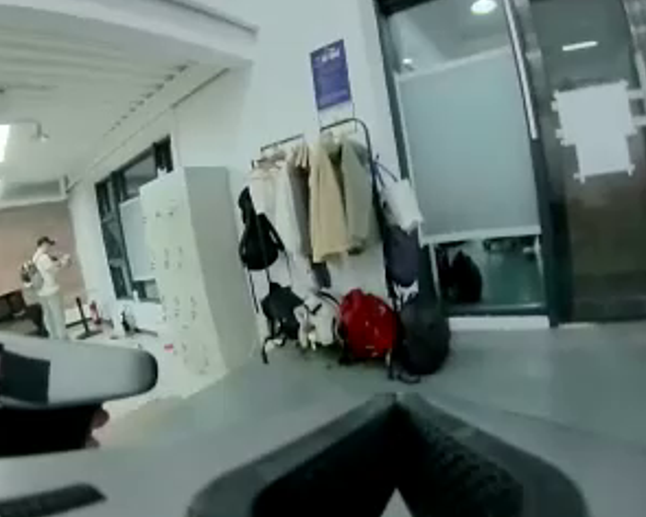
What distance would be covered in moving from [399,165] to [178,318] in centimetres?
246.3

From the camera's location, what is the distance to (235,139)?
2.845 m

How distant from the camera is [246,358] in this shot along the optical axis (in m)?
3.000

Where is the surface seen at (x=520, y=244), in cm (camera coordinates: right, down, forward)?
(131.6, -8.0, 195.7)

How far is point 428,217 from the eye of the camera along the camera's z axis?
2326mm

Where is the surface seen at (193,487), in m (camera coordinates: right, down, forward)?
(-0.592, 0.986, 1.302)

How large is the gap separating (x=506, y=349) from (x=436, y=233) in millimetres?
965

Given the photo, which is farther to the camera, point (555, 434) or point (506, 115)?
point (506, 115)

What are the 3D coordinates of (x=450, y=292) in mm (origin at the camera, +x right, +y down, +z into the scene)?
(957, 272, 2382)

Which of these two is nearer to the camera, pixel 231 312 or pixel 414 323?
pixel 414 323

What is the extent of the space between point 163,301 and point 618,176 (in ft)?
12.889

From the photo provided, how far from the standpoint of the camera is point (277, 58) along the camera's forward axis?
2.386 meters

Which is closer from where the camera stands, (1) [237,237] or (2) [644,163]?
(2) [644,163]

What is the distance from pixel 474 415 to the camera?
4.336 ft

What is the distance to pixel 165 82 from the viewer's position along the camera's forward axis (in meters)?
3.232

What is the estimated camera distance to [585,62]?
1393 millimetres

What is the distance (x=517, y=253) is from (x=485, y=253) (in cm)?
23.4

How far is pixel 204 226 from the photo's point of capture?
109.20 inches

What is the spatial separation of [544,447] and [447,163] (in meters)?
1.825

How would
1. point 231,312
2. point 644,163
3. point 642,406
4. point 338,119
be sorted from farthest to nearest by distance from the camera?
1. point 231,312
2. point 338,119
3. point 644,163
4. point 642,406

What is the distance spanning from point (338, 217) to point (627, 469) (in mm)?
1721

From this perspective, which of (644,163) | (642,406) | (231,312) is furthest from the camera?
(231,312)

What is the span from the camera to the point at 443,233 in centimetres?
228.5
